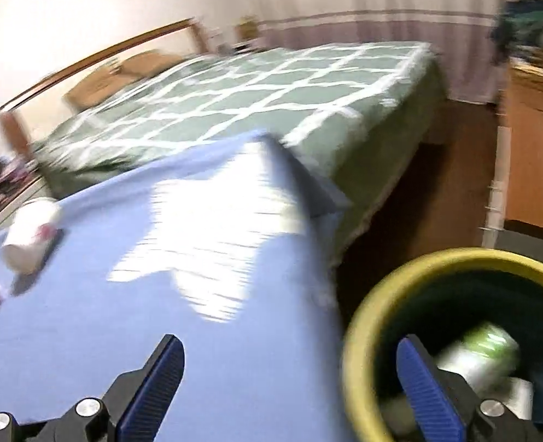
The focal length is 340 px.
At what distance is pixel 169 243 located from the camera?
12.28 inches

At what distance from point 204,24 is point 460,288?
3404 mm

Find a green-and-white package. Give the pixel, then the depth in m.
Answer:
(484, 356), 0.253 m

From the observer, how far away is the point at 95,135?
1.65 metres

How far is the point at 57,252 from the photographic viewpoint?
1.190ft

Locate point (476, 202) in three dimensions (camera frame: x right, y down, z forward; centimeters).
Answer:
(99.5, -11.0, 142.8)

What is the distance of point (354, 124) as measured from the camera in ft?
3.05

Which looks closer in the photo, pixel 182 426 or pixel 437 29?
pixel 182 426

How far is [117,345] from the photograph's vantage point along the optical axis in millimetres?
226

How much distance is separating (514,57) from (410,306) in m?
1.89

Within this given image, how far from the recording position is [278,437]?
0.489 feet

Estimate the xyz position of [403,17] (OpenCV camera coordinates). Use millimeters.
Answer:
(1052, -1713, 2263)

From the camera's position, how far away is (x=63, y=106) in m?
2.04

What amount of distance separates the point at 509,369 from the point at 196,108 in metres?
1.46

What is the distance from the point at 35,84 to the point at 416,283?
2676 mm

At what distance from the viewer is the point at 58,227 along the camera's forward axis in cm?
41.1

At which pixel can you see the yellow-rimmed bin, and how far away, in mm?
(364,389), 185 mm

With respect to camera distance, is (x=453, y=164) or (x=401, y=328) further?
(x=453, y=164)

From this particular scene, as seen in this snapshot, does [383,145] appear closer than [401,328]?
No
